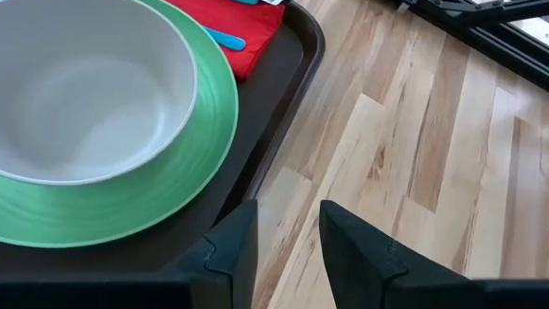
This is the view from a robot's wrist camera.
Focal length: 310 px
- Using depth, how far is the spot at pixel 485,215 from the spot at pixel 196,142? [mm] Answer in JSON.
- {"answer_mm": 342}
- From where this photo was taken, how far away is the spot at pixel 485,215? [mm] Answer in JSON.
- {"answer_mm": 364}
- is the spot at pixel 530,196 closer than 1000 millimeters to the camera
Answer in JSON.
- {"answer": true}
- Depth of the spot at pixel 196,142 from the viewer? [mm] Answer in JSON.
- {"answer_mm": 276}
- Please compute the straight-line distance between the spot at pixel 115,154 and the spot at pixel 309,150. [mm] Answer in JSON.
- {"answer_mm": 193}
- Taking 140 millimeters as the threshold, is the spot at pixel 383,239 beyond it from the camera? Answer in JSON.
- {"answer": false}
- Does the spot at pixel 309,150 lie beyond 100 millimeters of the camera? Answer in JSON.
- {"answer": true}
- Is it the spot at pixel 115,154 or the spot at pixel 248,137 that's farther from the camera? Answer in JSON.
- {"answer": "spot at pixel 248,137"}
